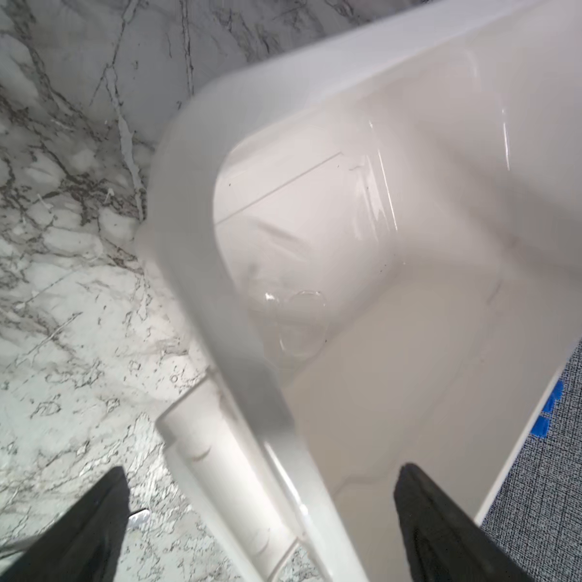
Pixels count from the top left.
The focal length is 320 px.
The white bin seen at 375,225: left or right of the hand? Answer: Right.
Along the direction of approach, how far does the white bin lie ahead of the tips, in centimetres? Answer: 30.1 cm.
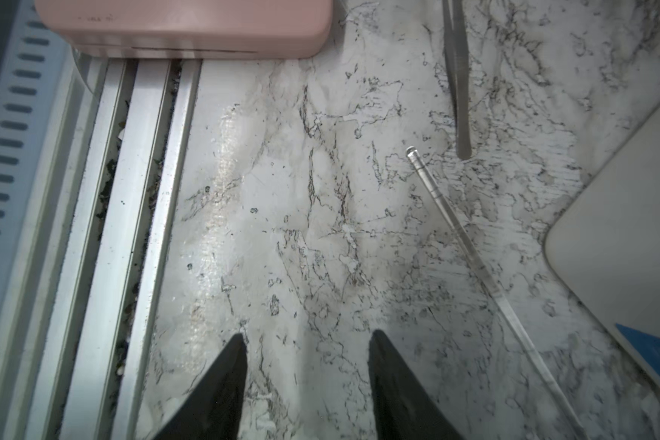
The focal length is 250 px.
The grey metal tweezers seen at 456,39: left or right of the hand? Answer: Right.
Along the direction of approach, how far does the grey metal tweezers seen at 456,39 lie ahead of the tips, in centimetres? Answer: 14.0 cm.
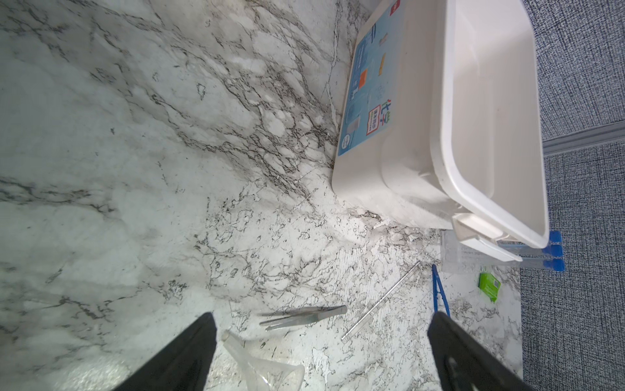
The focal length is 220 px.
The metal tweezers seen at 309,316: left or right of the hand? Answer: Left.
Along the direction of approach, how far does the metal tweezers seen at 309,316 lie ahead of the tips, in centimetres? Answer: 11.6 cm.
